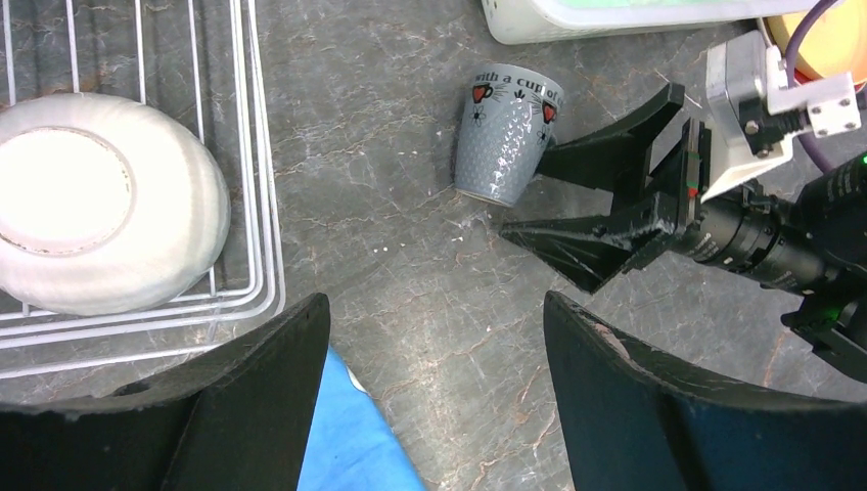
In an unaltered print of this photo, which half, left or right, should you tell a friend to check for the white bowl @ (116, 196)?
left
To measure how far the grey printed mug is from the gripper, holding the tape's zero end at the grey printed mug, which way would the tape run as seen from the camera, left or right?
left
